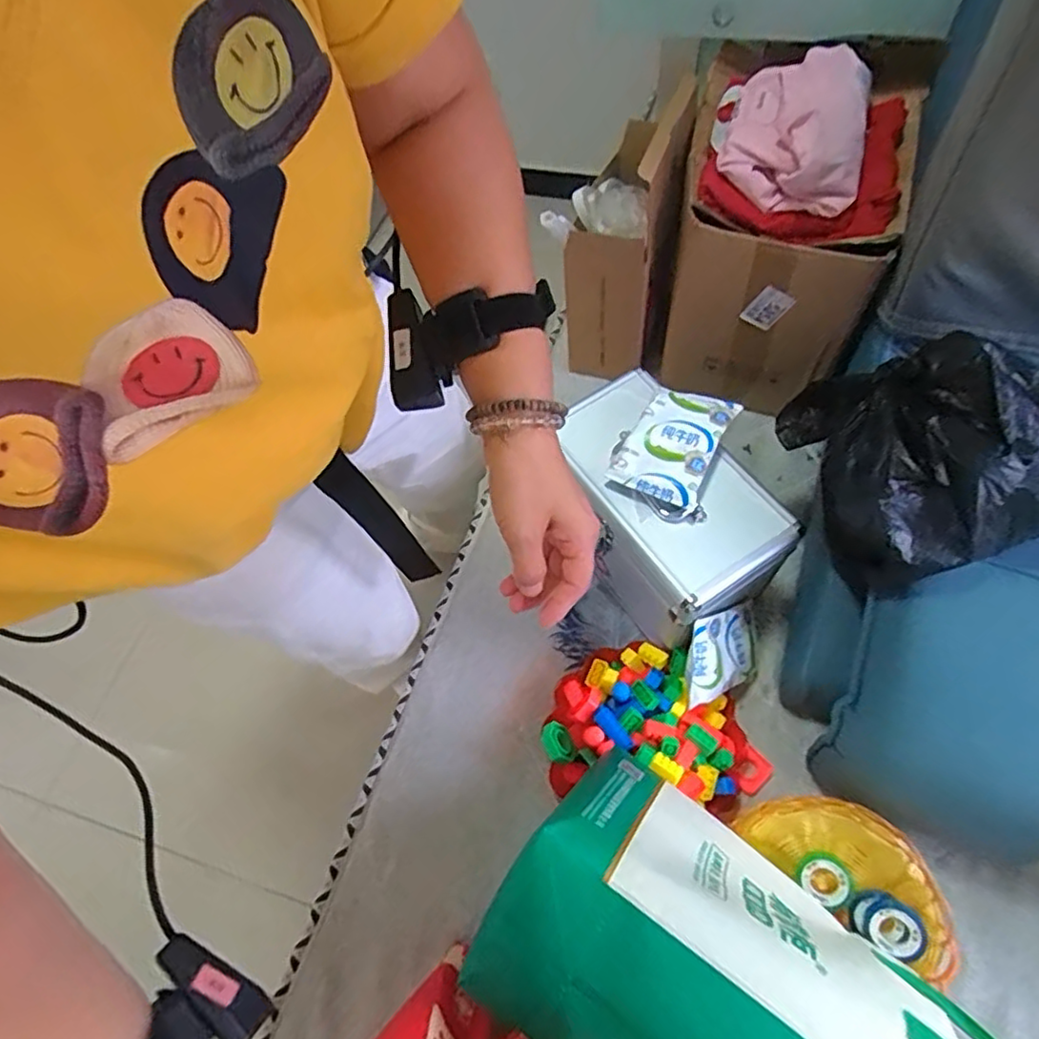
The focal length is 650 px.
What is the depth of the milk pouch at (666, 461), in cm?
70.2
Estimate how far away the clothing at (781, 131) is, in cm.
74.8
